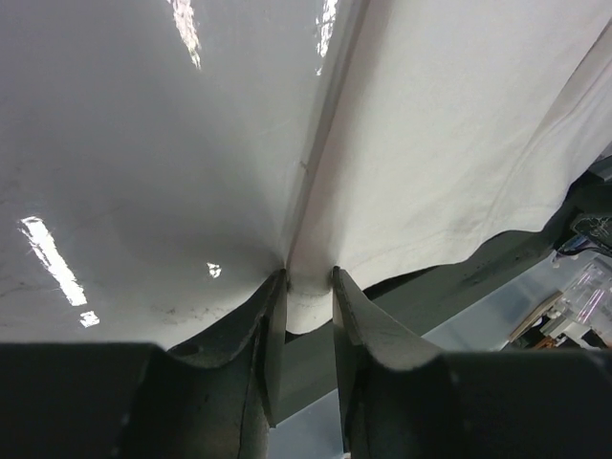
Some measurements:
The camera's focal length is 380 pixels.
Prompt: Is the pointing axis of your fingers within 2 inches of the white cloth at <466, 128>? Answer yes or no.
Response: No.

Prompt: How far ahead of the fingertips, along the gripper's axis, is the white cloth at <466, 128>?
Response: 5.3 centimetres forward.

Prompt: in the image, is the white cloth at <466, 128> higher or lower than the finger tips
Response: Higher.

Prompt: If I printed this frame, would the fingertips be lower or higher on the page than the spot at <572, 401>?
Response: Higher.

